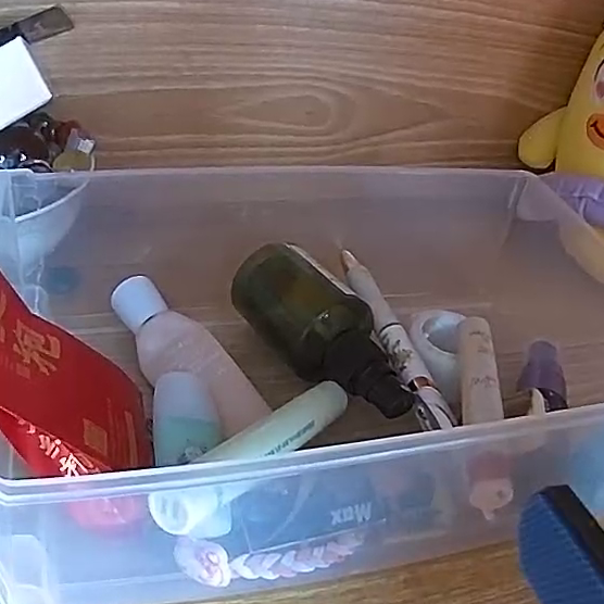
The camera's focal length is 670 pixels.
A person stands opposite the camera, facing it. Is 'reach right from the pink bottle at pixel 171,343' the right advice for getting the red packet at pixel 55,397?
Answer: Yes.
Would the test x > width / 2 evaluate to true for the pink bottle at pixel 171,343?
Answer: No.
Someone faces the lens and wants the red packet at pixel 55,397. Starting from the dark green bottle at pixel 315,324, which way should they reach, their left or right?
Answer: Right.
